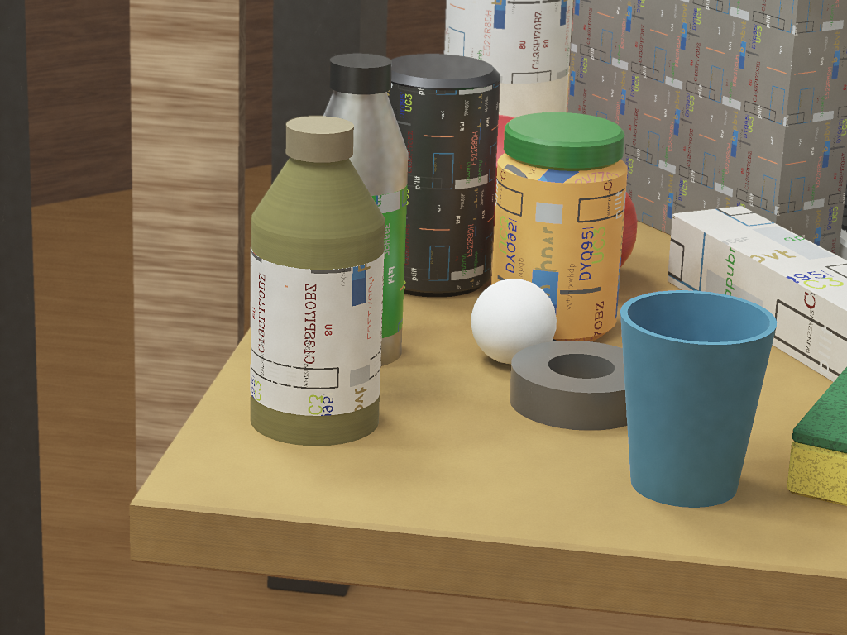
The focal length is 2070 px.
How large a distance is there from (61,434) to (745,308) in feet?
7.867

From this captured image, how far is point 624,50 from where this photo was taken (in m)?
1.255

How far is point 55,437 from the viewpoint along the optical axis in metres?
3.179

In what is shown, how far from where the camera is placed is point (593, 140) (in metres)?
1.032

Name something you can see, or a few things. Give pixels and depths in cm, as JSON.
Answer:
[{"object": "cup", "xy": [691, 392], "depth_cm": 86.6}, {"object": "bottle", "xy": [317, 293], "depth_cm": 91.3}]

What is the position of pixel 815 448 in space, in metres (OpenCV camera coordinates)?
(0.170, 0.057, 0.896)

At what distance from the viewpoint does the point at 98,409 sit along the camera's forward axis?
328.7 centimetres

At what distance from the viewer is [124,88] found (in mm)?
4316

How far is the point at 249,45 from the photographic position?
176.48 inches

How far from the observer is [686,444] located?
878 mm

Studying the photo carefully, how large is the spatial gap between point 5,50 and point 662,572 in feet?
3.255

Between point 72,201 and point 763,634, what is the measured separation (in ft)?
6.929

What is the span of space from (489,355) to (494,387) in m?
0.026

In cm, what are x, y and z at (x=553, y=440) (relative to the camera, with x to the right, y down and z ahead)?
(6.0, 5.7, 95.4)

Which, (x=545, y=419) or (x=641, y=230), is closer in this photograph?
(x=545, y=419)

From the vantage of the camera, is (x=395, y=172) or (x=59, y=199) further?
(x=59, y=199)

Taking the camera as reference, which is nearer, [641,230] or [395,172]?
[395,172]

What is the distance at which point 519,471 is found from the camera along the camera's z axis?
3.019 feet
